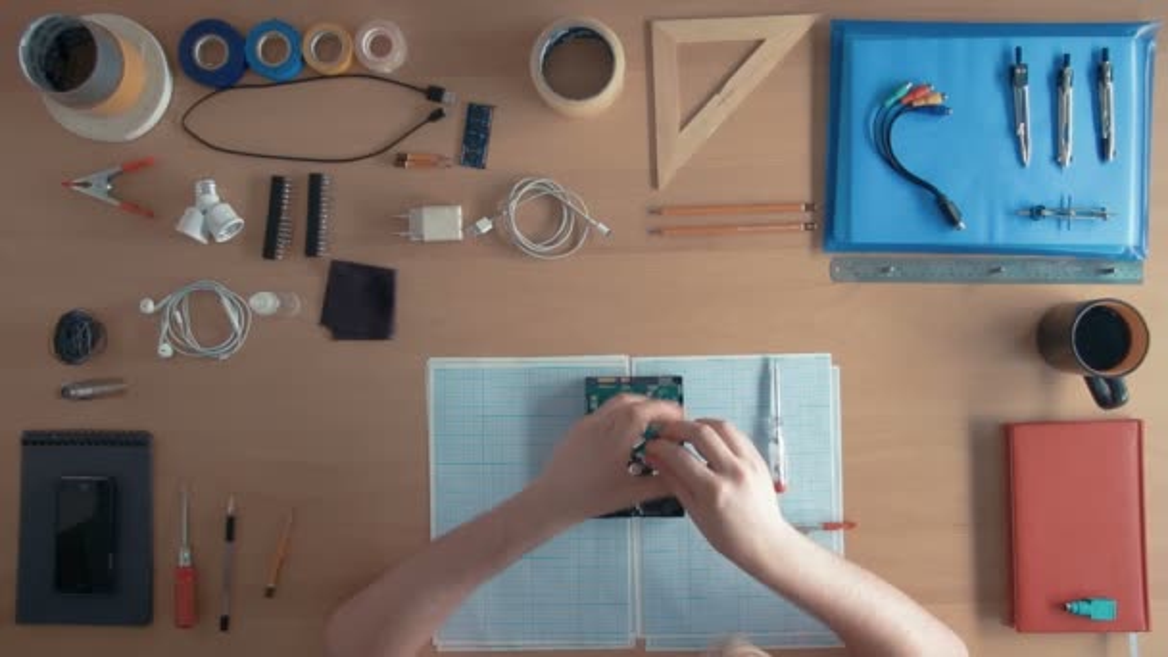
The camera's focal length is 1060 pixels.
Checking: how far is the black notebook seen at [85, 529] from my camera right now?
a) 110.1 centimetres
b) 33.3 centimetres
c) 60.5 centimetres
a
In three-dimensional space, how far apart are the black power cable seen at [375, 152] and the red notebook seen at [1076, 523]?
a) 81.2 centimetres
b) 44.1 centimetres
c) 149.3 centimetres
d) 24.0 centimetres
a
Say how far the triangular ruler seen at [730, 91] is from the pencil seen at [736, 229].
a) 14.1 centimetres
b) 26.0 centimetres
a
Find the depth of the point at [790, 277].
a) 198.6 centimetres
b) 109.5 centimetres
b
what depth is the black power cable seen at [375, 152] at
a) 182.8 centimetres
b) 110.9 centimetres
b
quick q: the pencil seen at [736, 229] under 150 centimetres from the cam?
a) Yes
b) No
a
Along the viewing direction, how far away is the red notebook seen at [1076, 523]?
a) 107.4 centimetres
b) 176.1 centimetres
a
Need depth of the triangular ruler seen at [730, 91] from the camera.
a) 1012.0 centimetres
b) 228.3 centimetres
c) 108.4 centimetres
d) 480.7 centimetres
c
